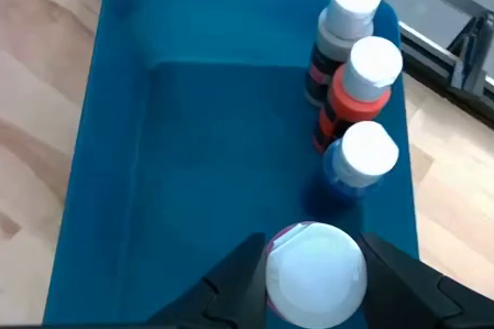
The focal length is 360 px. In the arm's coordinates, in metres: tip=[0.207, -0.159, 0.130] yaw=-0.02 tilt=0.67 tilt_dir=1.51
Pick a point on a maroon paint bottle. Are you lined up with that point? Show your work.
Maroon paint bottle: pixel (315, 274)
Where the gripper would land if lowered vertically: (319, 250)
Offset right in the image ≈ -0.004 m
Offset up in the image ≈ -0.009 m
Image right, in the arm's axes = (cos(yaw), sin(yaw)) = (cos(-0.02), sin(-0.02)) = (1.000, -0.020)
Image up, in the arm's axes = (-sin(yaw), cos(yaw)) = (0.020, 1.000)
Move = offset right * image right + offset up * image up = -0.004 * (1.000, -0.020) + (-0.009) * (0.020, 1.000) = (-0.004, -0.009) m
Target = tip + move = (0.207, -0.159) + (-0.004, -0.009) = (0.203, -0.168) m
Length of the move = sqrt((-0.004)^2 + (-0.009)^2) = 0.010 m
Lined up (within 0.02 m)? 0.010 < 0.02, so yes
